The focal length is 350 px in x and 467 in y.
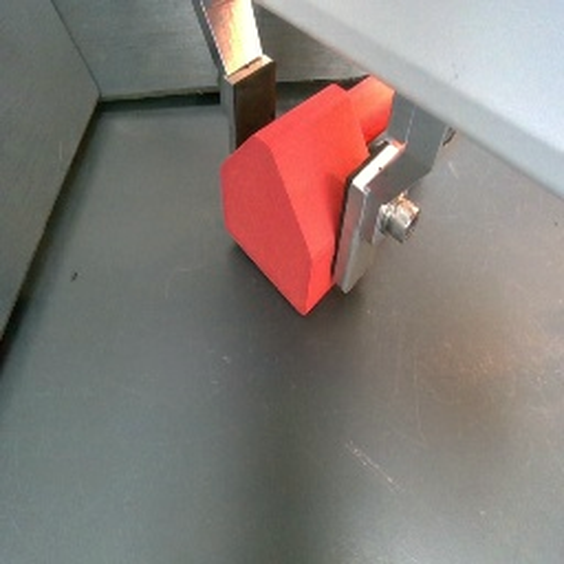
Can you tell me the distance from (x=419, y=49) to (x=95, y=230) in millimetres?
158

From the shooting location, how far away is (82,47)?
8.53 inches

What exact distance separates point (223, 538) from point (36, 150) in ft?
0.536

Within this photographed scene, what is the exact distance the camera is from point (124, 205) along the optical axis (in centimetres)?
17.8

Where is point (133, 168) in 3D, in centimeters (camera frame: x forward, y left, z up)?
(19.4, 8.0, 4.9)

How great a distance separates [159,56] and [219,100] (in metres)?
0.041

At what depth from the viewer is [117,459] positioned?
0.377 ft

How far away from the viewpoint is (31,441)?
11.8 cm

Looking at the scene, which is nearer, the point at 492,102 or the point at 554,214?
the point at 492,102

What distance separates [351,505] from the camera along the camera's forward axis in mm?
106

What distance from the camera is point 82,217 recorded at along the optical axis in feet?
0.575

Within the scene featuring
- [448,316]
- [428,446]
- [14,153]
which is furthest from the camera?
[14,153]

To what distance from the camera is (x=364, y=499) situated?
0.351 feet

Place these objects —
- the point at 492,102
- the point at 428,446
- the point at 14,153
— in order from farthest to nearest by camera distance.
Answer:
the point at 14,153
the point at 428,446
the point at 492,102

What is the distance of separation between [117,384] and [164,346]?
0.064 feet

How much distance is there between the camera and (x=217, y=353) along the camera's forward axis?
5.27 inches

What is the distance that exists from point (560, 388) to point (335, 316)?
8.2 cm

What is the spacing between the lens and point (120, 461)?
114 millimetres

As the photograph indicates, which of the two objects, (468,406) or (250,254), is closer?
(468,406)

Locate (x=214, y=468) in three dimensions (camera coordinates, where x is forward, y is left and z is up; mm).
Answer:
(113, 20, -45)

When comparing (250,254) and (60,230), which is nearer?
(250,254)

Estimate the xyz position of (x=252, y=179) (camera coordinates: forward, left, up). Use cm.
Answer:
(13.3, 0.9, 3.0)

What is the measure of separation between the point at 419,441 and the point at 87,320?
13.3cm
